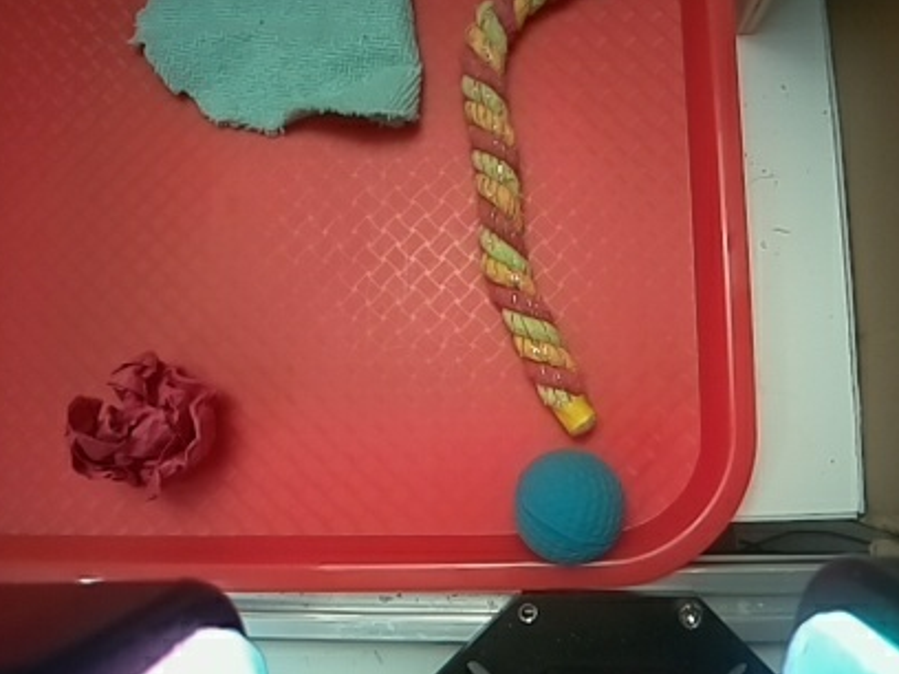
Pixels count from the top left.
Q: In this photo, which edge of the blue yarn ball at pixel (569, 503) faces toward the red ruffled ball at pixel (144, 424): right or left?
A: Left
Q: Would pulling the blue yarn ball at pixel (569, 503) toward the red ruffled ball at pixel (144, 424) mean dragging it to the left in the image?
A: Yes
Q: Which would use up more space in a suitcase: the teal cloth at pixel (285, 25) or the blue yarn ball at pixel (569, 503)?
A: The teal cloth
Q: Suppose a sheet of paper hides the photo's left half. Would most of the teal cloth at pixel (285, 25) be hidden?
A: Yes
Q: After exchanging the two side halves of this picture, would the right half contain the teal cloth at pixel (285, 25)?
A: Yes
